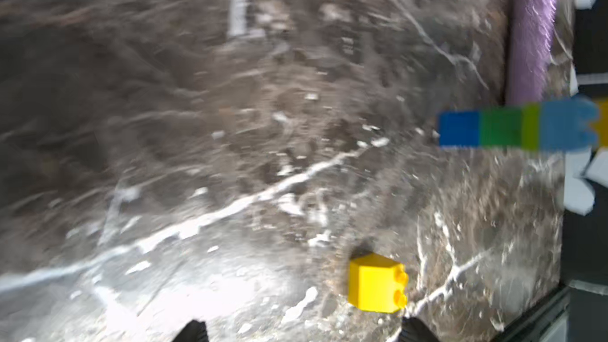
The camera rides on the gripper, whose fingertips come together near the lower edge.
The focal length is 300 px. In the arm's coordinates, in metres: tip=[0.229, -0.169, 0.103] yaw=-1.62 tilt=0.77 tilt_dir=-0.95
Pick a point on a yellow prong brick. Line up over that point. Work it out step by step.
Yellow prong brick: pixel (376, 274)
Going straight down, the gripper lands at: (202, 255)
Offset right in the picture ≈ 0.124 m
Offset up in the picture ≈ -0.033 m
Picture right, in the arm's axes = (cos(yaw), sin(yaw)) = (cos(-1.62), sin(-1.62)) = (-0.049, -0.999)
Picture up, in the arm's axes = (-sin(yaw), cos(yaw)) = (0.999, -0.049)
Move = offset right · picture right + offset up · picture up = 0.124 · (-0.049, -0.999) + (-0.033) · (0.999, -0.049) = (-0.039, -0.122) m
New position = tip + move = (0.229, -0.169) + (-0.039, -0.122) = (0.190, -0.291) m
Length of the move = √((-0.039)² + (-0.122)²) = 0.128 m
Lined up before moving (within 0.02 m)? 0.128 ≥ 0.02, so no
